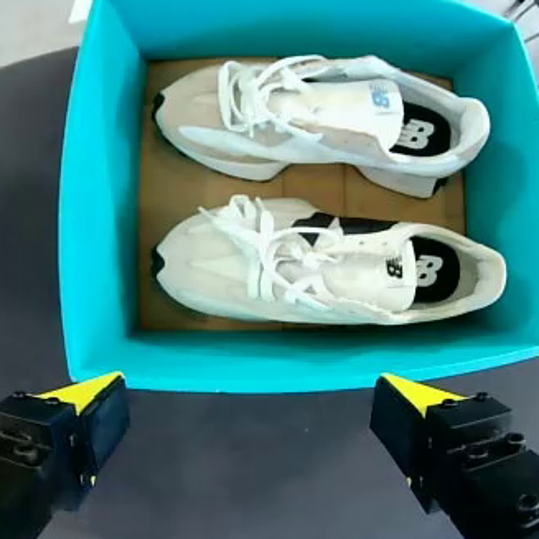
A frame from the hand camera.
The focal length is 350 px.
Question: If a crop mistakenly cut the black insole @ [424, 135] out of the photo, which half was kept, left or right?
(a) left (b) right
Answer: (a) left

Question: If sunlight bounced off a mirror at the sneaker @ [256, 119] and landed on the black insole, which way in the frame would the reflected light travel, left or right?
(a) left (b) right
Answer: (b) right

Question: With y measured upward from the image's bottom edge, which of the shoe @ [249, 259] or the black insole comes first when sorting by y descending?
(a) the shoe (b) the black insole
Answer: (b) the black insole

